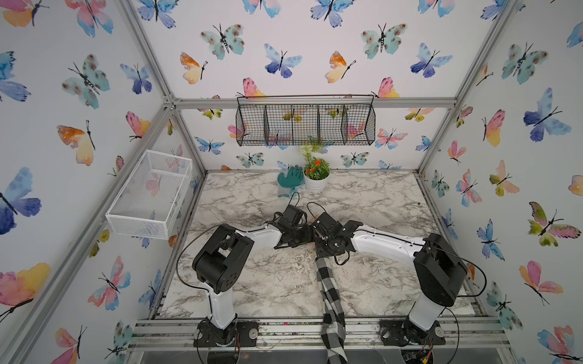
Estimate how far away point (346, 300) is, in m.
0.827
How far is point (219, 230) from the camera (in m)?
0.534
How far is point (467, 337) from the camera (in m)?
0.752
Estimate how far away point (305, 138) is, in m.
1.116
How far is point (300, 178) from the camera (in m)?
1.175
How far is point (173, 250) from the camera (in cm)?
99.7
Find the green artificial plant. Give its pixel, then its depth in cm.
(316, 168), 100.1 cm
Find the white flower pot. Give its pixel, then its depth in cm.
(313, 185), 109.0 cm
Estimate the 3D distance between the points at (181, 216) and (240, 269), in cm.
70.2
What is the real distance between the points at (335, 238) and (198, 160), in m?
0.882
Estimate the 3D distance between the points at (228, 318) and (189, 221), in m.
0.616
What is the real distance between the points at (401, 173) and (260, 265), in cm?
87.4
